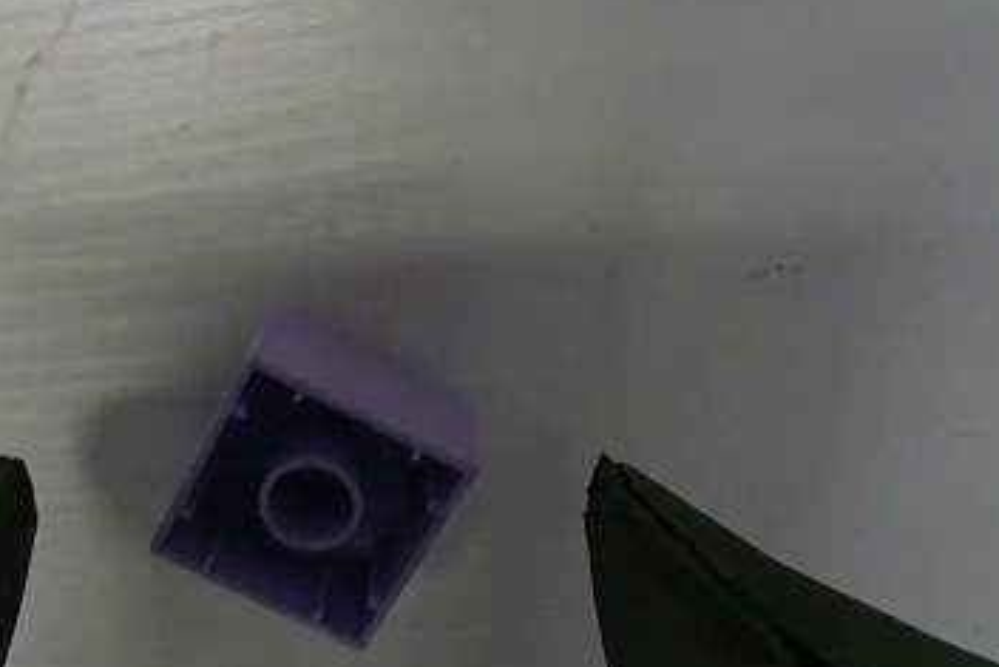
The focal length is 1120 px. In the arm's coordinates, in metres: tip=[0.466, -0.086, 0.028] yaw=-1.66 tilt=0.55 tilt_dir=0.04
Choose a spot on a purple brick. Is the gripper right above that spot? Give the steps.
Purple brick: pixel (316, 475)
Going straight down, the gripper lands at: (308, 486)
Error right in the picture ≈ 0.002 m
Error up in the picture ≈ 0.003 m
Picture right, in the arm's axes = (cos(yaw), sin(yaw)) = (cos(-1.66), sin(-1.66)) = (-0.089, -0.996)
Picture up, in the arm's axes = (-sin(yaw), cos(yaw)) = (0.996, -0.089)
Move = error right × picture right + error up × picture up = 0.002 × (-0.089, -0.996) + 0.003 × (0.996, -0.089) = (0.003, -0.002) m
Goal = tip + move = (0.466, -0.086) + (0.003, -0.002) = (0.469, -0.088) m
Distance to move = √(0.003² + (-0.002)²) = 0.004 m
Lined up (within 0.02 m)? 0.004 < 0.02, so yes
